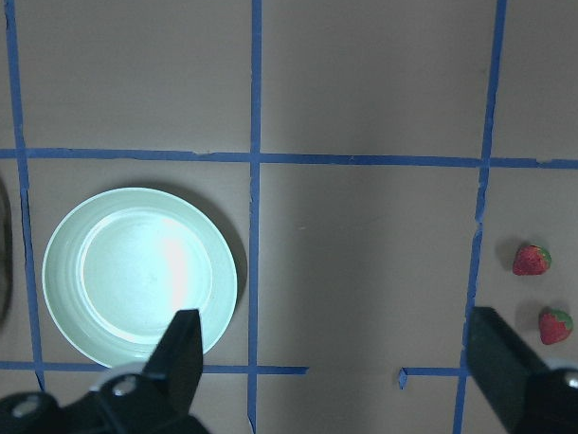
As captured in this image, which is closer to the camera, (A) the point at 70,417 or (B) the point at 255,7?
(A) the point at 70,417

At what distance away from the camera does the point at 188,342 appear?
0.422 ft

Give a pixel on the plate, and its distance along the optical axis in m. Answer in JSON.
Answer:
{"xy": [139, 277], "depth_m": 0.473}

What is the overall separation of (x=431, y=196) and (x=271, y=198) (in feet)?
0.55

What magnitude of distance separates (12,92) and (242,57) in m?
0.23

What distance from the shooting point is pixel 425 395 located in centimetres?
50.2

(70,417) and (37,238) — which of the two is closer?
(70,417)

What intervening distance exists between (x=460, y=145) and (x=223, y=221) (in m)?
0.26

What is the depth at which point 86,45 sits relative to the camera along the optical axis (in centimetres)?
43.5

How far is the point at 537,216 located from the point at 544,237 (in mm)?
25

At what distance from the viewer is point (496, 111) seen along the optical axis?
1.449ft

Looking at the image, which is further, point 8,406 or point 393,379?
point 393,379

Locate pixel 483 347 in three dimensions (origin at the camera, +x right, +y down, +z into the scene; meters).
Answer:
(0.058, 0.039, 0.131)

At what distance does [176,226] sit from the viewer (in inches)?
18.14

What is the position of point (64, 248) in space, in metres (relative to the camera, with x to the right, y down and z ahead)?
(-0.227, 0.032, 0.455)

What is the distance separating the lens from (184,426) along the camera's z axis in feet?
0.27

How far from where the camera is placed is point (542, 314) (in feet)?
1.58

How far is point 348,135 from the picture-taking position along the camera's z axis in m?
0.45
